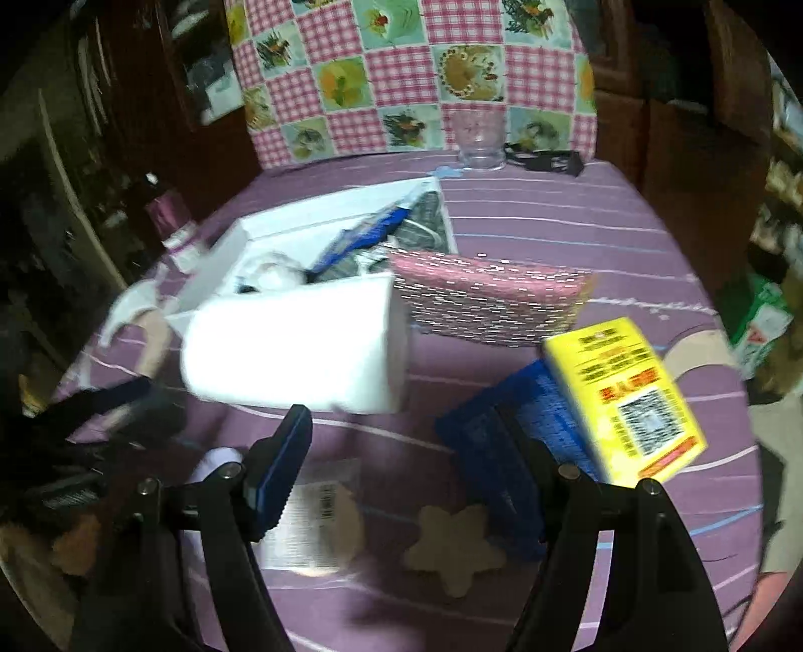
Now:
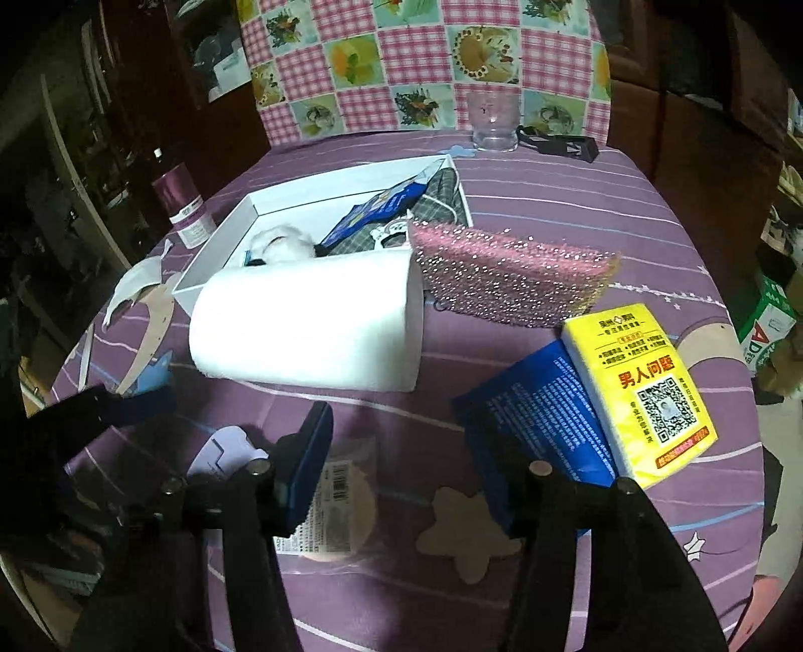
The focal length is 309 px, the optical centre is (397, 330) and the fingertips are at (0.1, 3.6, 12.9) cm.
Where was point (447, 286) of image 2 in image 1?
[428, 310]
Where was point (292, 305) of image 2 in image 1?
[280, 332]
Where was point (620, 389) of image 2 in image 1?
[601, 404]
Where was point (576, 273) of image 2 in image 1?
[551, 294]
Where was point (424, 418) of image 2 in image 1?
[407, 438]
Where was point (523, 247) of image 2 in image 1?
[496, 270]
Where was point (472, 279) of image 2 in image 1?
[450, 303]
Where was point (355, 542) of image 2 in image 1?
[342, 558]
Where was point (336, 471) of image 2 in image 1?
[324, 490]
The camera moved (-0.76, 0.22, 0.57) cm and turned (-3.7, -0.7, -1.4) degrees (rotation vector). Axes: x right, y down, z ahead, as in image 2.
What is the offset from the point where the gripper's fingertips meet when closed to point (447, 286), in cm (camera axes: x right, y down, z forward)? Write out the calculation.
Match in image 1: (428, 310)
Lens distortion: too large to triangulate
Estimated depth ≈ 16.8 cm
Right of the camera = (x - centre x) · depth / focal length = (447 - 397) · 16.8 / 309 = 2.7 cm
Down from the camera = (y - centre y) · depth / focal length = (286 - 330) · 16.8 / 309 = -2.4 cm
Offset = (right, down, depth) - fingertips = (2.7, -2.4, 16.8) - (0.1, 3.6, 12.9) = (2.6, -6.0, 3.9) cm
Would the fingertips close on that exact spot? no
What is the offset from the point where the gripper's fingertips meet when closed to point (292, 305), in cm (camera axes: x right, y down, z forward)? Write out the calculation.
Match in image 1: (280, 332)
Lens distortion: small
Without the rotation = (280, 332) rotated by (3.7, 0.7, 1.4) degrees = (284, 309)
Shift in x = 284 - 292 = -8 px, too small to triangulate
Estimated depth ≈ 15.0 cm
Right of the camera ≈ -5.3 cm
Down from the camera ≈ -1.3 cm
Offset = (right, down, depth) - fingertips = (-5.3, -1.3, 15.0) - (0.1, 3.6, 12.9) = (-5.4, -4.9, 2.1) cm
Would the fingertips close on that exact spot? no
